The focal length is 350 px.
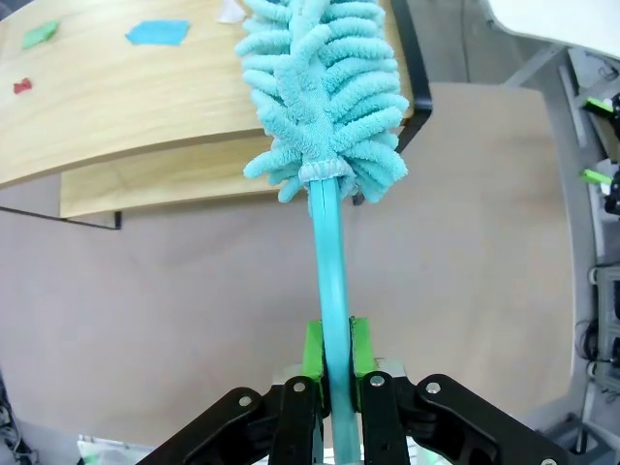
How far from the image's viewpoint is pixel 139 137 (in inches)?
7.61

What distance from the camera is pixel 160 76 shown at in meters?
0.20

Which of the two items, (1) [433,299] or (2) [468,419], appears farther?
(1) [433,299]

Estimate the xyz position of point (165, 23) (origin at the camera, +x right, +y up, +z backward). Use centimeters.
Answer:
(-10.3, 14.9, -19.7)

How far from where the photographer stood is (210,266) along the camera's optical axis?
1.742ft

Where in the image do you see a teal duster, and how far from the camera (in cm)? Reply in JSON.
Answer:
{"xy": [325, 86], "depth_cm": 11.2}

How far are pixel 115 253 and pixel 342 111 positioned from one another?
21.53 inches

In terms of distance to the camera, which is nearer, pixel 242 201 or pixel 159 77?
pixel 159 77

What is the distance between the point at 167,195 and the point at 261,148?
119mm

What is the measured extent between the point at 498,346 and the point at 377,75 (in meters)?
0.56

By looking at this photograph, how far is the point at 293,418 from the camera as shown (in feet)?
0.30

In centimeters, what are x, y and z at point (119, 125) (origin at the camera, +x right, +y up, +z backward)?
(-12.4, 7.2, -19.4)

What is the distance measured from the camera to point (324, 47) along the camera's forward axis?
0.361 feet

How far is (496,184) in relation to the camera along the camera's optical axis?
540 millimetres

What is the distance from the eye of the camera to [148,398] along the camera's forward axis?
0.52 m

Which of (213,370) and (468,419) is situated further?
(213,370)

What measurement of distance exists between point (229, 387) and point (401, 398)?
1.606 ft

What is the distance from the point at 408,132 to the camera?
0.21 meters
